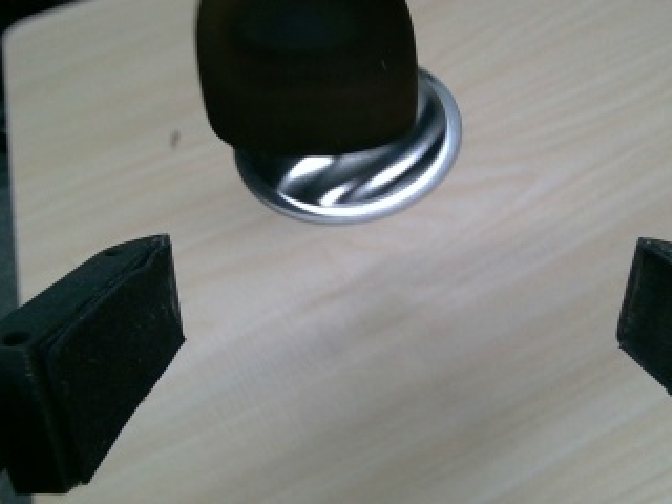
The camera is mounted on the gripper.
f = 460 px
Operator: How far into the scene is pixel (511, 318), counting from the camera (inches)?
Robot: 8.8in
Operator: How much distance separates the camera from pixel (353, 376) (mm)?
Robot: 221mm
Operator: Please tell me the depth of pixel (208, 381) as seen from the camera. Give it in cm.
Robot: 23.1cm
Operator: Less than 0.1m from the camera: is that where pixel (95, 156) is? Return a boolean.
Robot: false
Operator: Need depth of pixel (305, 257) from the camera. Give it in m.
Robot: 0.257m
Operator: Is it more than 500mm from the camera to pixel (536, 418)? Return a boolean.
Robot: false
